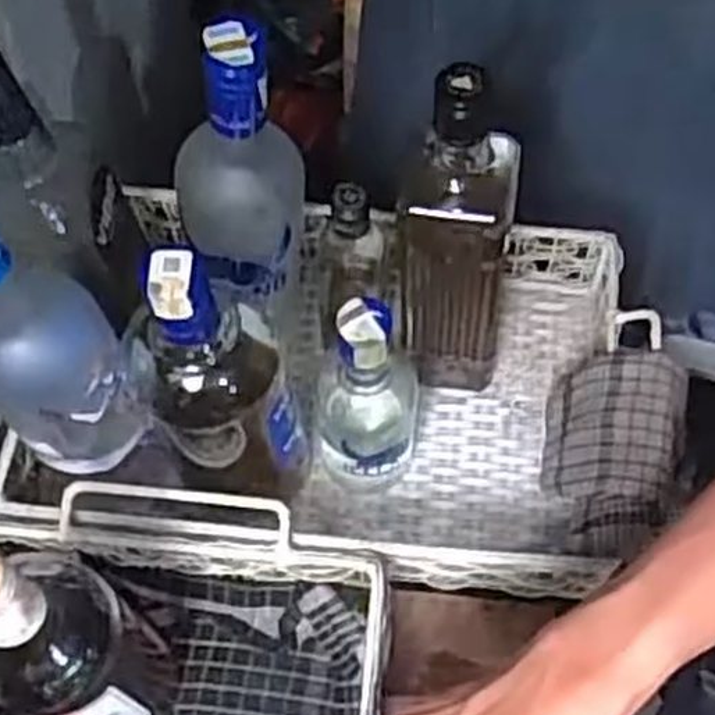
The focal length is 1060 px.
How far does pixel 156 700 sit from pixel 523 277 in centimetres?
38.6

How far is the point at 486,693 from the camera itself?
485 millimetres

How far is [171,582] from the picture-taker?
2.216ft

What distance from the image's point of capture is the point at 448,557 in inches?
24.75

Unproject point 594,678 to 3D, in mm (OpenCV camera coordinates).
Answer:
(106, 142, 465)

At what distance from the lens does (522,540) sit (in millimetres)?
705

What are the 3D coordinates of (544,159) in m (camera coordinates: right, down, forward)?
(0.141, -0.149, 0.779)

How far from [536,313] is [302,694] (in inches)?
12.54

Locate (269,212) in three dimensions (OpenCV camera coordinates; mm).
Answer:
(-48, -81, 590)

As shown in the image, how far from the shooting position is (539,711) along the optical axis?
0.466m

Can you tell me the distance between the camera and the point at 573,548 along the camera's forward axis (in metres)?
0.640

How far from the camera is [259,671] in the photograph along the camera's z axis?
0.673 meters

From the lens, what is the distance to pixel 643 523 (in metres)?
0.616

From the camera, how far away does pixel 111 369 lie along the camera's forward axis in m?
0.575
